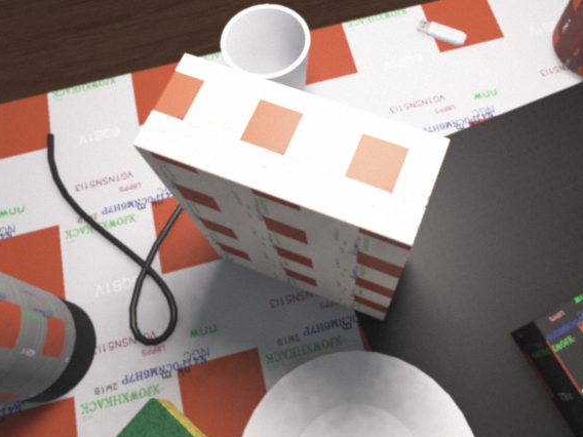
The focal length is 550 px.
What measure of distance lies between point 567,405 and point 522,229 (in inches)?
6.03

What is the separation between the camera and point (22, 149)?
56.2 centimetres

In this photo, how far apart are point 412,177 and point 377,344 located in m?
0.229

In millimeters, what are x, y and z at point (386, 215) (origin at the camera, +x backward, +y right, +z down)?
(-269, 47, -1)

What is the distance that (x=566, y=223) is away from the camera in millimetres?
483

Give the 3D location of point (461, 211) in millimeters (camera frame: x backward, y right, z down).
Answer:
(-496, 157, -6)

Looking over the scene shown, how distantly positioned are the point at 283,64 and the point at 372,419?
340 millimetres

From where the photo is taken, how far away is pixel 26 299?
39.4 centimetres

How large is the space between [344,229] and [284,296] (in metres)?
0.216

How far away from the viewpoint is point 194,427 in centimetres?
44.9

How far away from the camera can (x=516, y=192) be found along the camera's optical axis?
0.498 m

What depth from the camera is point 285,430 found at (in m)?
0.439

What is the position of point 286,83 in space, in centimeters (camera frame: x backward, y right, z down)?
(-47.8, -0.4, -11.8)

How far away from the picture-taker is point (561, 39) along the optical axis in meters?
0.519

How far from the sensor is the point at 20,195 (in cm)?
54.5

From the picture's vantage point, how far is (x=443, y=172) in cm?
51.1
